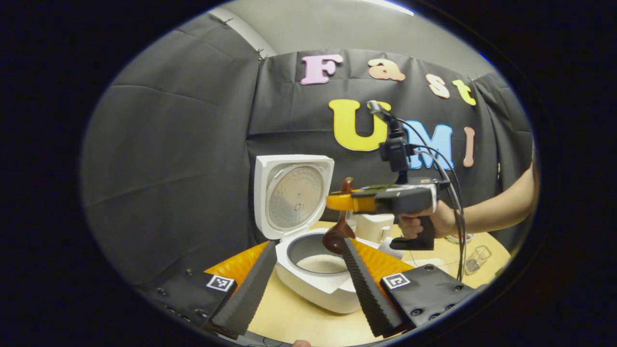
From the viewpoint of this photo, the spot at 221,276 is 0.069 m away.
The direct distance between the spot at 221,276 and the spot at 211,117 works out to 0.805 m.
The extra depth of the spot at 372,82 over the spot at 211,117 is 0.117 m.
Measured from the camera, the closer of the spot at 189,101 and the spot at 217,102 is the spot at 189,101.
